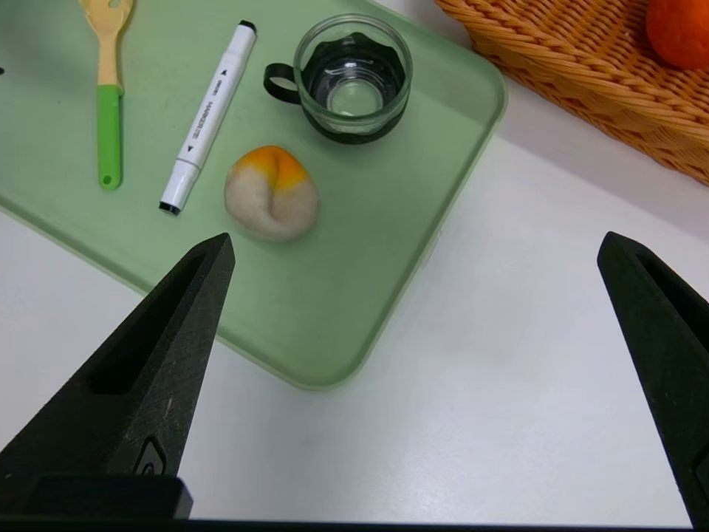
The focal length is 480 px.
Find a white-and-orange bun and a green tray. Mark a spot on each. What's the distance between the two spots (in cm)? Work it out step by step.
White-and-orange bun: pixel (272, 198), depth ≈ 30.2 cm
Green tray: pixel (0, 131), depth ≈ 34.6 cm
Gap in the image plane ≈ 21.6 cm
Depth gap = 34.6 − 30.2 = 4.4 cm
Total distance = √(gap in the image plane² + depth gap²) = √(21.6² + 4.4²) = 22.0 cm
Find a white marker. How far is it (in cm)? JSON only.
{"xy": [193, 152], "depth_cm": 33.0}
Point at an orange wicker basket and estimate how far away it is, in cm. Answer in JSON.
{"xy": [673, 117], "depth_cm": 26.3}
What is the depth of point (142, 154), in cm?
34.5
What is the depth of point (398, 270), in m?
0.333
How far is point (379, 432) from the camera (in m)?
0.314
